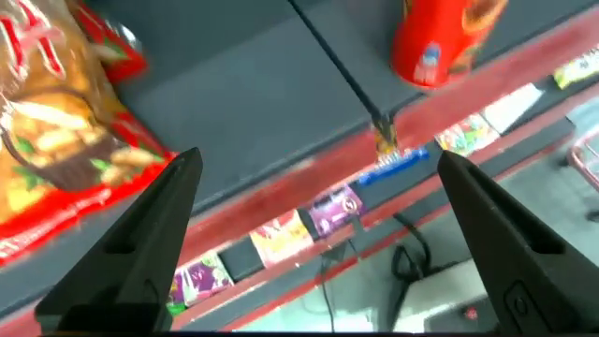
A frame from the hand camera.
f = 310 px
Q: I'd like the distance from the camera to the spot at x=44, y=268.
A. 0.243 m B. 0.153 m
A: A.
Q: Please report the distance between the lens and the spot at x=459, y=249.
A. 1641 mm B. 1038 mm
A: B.
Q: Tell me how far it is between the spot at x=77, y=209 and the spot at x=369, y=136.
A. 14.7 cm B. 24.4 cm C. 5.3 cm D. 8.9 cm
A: B.
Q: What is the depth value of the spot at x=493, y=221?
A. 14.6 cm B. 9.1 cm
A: B.
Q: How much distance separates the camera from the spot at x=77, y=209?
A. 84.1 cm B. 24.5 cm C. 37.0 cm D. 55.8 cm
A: B.
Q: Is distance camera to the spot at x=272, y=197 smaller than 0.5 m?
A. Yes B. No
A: A.
